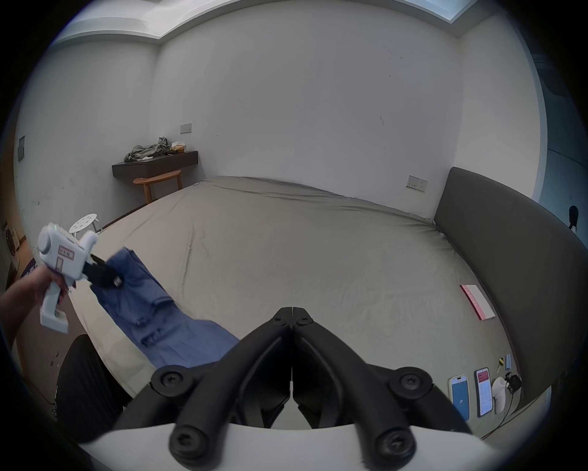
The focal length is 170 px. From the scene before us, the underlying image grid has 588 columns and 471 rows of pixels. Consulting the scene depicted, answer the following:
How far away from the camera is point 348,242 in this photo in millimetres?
735

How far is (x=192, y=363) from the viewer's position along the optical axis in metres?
0.236

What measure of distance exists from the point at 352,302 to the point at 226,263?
0.411 metres

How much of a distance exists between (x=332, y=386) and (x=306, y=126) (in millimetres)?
1411

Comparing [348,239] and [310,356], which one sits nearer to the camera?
[310,356]

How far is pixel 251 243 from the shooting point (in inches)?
25.69

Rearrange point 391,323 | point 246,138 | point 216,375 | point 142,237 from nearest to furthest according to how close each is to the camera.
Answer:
1. point 216,375
2. point 391,323
3. point 142,237
4. point 246,138

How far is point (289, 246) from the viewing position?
2.192 ft

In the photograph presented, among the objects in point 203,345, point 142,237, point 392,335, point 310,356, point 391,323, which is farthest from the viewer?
point 142,237

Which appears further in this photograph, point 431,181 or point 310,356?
point 431,181

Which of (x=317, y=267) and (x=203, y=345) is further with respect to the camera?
(x=317, y=267)

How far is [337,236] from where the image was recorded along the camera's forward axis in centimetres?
77.2

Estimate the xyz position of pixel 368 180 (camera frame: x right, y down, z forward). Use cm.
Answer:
(57.4, -42.5, 122.5)

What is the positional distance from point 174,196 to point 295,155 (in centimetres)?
95.6

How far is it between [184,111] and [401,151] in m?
2.057

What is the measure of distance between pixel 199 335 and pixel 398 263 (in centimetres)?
72.7

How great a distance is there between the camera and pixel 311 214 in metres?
0.942

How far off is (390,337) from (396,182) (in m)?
1.186

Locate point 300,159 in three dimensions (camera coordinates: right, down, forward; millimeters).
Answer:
(51, -601, 1284)

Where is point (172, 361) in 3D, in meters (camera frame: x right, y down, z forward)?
(-0.237, 0.245, 0.225)

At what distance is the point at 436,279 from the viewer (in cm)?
56.1

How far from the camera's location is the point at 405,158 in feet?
3.467

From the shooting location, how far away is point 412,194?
3.822 feet
